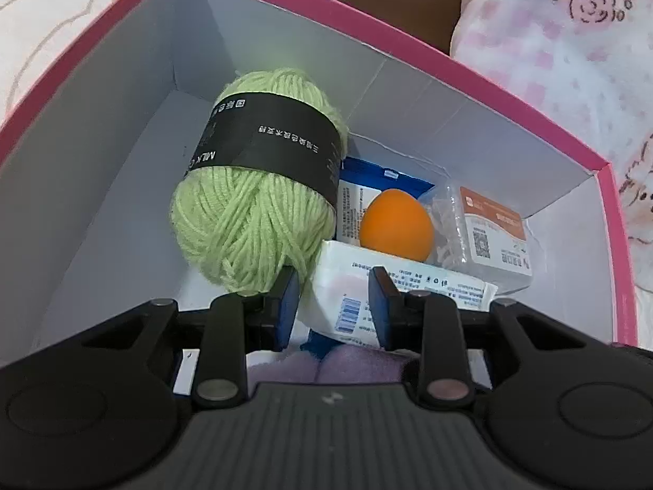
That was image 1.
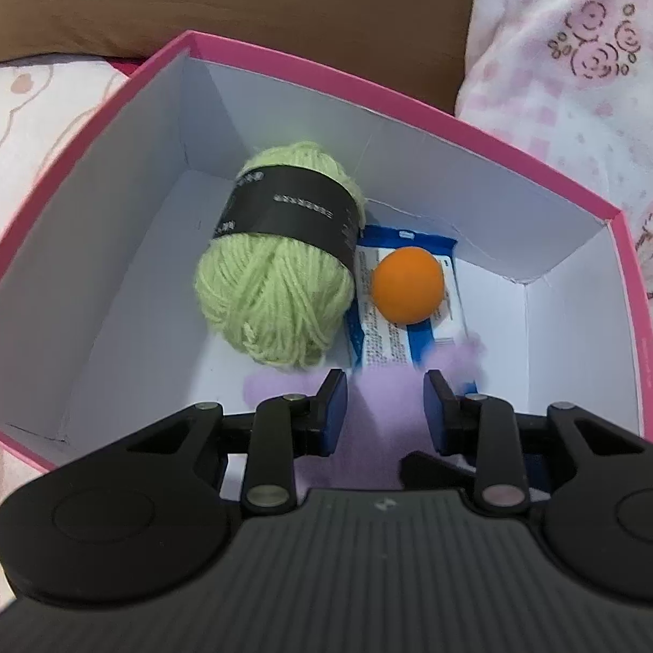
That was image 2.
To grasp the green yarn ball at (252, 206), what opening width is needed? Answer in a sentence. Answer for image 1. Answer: Edge to edge, the green yarn ball at (252, 206) spans 7.0 centimeters.
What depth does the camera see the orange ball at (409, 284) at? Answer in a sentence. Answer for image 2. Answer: The scene depth at the orange ball at (409, 284) is 20.7 centimeters.
